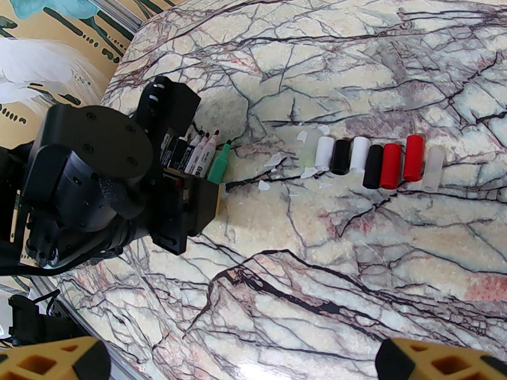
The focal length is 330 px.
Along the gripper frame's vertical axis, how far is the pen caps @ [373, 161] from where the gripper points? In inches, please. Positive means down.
1.0
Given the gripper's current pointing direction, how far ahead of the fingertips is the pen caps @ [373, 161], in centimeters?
18.9
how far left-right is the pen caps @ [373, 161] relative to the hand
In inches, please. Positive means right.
4.3
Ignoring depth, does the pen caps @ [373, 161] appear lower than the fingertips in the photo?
no
